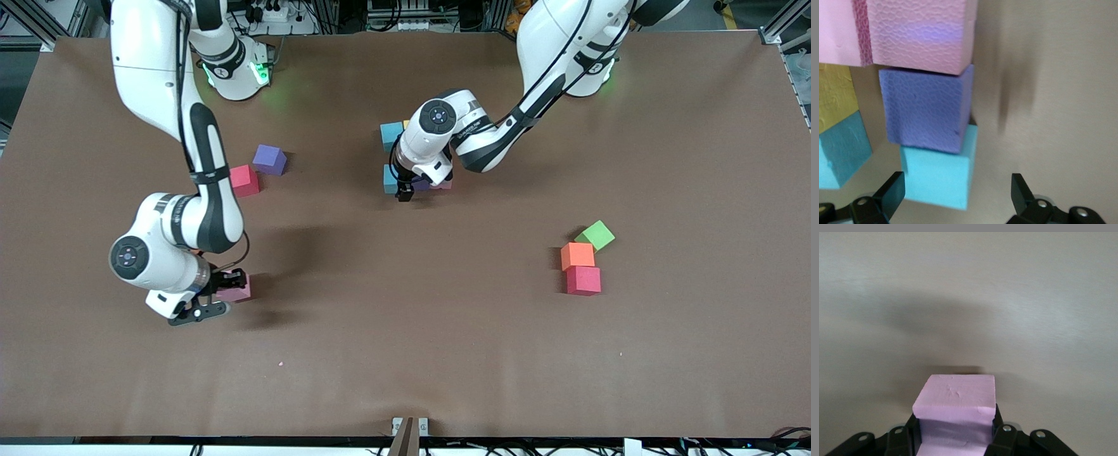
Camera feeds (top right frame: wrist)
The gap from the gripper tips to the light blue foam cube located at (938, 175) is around 21 mm.
